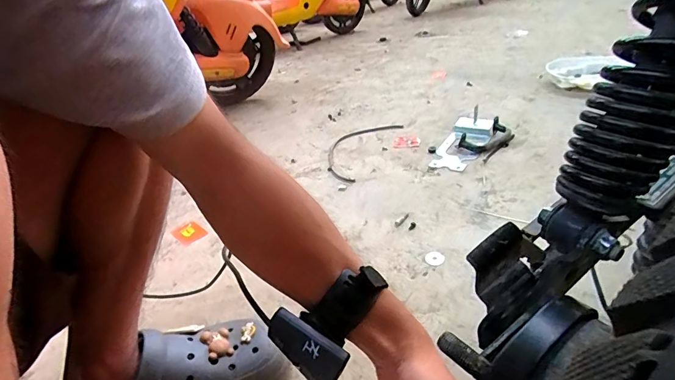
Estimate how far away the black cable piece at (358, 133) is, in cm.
103.4
